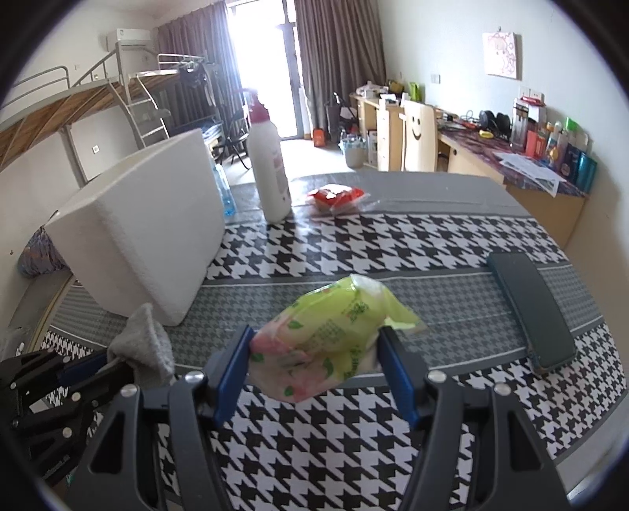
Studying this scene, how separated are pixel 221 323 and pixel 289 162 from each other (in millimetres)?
2786

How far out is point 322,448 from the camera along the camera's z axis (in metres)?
0.138

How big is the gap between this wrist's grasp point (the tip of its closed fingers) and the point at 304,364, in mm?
25

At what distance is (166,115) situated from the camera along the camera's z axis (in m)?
1.396

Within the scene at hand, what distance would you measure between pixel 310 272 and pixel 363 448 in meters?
0.186

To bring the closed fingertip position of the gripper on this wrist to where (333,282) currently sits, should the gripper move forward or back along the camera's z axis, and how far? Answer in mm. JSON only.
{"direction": "forward", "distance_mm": 124}

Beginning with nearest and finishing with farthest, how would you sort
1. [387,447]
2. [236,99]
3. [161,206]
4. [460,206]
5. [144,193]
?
[387,447], [144,193], [161,206], [460,206], [236,99]

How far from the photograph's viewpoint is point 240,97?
109.49 inches

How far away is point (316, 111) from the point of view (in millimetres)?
2987

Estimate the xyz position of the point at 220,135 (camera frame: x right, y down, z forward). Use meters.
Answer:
(-1.391, -1.938, 2.956)

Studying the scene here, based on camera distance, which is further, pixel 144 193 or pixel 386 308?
pixel 144 193

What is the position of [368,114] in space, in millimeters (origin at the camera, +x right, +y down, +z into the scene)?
(554, -1581, 2079)

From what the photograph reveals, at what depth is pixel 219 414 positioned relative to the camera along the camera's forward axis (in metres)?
0.062

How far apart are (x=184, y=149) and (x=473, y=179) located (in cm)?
54.0

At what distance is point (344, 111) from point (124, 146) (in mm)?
2874

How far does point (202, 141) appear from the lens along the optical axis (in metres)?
0.241

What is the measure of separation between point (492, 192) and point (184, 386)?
0.551m

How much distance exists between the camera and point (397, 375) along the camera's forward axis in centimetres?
8.3

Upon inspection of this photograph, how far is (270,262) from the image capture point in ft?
0.941

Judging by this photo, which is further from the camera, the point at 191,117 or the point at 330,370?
the point at 191,117

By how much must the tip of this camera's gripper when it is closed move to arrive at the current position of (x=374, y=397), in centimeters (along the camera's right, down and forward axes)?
(4.4, 6.3, 3.3)

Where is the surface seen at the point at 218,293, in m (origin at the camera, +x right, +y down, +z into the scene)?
(-0.110, 0.029, 0.258)

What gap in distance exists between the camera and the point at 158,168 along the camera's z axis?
178 millimetres

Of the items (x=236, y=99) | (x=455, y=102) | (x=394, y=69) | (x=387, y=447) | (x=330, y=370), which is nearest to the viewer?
(x=330, y=370)

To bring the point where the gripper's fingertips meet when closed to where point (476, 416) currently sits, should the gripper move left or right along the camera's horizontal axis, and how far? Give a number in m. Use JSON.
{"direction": "right", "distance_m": 0.054}

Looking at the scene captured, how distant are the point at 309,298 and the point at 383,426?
11.9 cm

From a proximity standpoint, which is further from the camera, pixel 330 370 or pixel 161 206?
pixel 161 206
